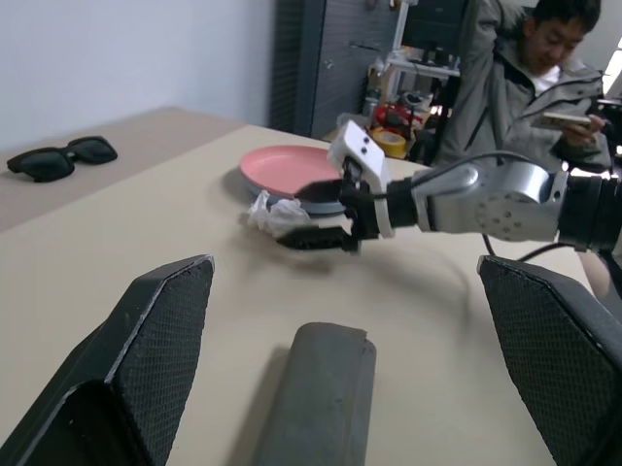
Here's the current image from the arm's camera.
Which object lies further away from the lens, point [143, 451] or point [413, 279]? -> point [413, 279]
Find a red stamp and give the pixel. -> red stamp not found
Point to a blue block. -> not in view
how far away is the person at [525, 79] from point [282, 156]
Measure in cm. Round it. Don't use digits. -> ninety-seven centimetres
